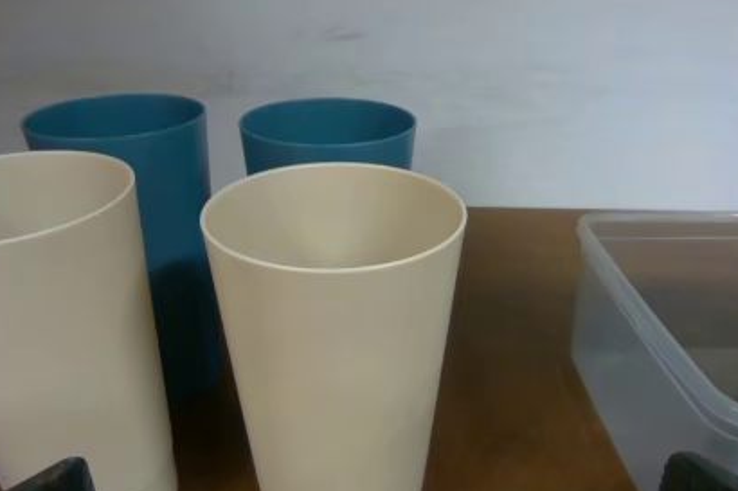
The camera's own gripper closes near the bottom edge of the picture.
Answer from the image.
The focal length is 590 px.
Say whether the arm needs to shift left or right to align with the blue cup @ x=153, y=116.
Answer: left
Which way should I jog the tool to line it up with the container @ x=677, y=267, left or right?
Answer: right
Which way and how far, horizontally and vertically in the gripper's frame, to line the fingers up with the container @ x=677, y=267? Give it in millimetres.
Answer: 193 millimetres to the right and 89 millimetres down
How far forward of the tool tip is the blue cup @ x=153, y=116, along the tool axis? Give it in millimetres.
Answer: roughly 271 millimetres
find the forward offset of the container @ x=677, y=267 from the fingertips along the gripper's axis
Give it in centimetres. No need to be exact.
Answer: roughly 28 centimetres
